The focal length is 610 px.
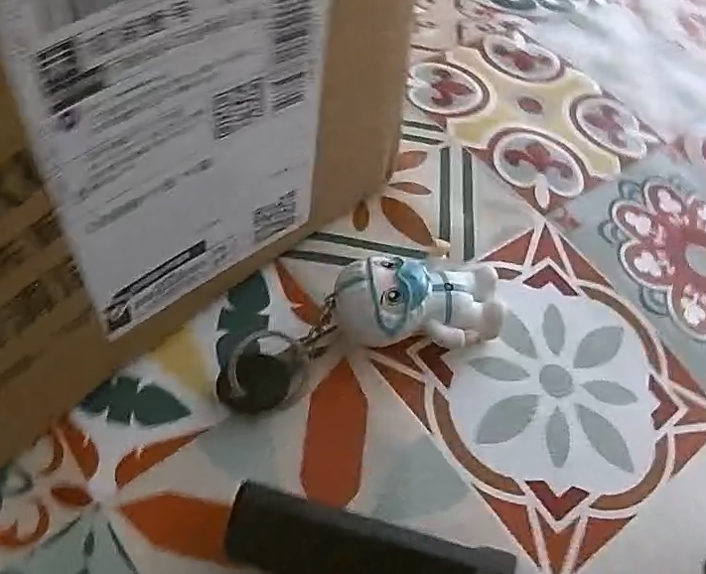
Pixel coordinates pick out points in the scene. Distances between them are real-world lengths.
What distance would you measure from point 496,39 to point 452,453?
0.716 ft

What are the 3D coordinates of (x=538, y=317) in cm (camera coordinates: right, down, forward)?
(6.3, 0.9, 20.1)

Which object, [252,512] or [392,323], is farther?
[392,323]

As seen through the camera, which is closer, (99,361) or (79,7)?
(79,7)

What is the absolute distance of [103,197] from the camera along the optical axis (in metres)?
0.130

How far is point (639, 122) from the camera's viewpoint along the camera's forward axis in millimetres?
263

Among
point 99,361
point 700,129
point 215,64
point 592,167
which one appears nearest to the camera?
point 215,64

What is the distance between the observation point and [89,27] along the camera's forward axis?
0.098 metres

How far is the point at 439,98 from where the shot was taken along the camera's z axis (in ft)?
0.857

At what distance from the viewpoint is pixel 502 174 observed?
0.776 feet

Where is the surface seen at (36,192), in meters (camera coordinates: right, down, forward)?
(-0.064, -0.022, 0.114)

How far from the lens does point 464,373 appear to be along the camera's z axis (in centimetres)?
18.8

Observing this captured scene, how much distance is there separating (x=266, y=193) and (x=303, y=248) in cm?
4.1

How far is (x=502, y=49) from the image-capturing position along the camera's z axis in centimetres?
28.6

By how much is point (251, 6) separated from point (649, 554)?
18.2cm

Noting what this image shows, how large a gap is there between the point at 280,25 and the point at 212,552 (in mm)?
139

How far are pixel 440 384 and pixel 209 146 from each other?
9.9 cm

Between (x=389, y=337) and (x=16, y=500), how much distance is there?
0.418 ft

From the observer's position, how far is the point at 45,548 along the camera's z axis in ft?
0.506

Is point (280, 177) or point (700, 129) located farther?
point (700, 129)

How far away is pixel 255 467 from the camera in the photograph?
0.170 metres

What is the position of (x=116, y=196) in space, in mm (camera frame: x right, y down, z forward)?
(-53, -23, 133)

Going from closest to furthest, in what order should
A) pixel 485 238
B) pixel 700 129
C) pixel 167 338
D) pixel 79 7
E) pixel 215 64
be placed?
pixel 79 7, pixel 215 64, pixel 167 338, pixel 485 238, pixel 700 129
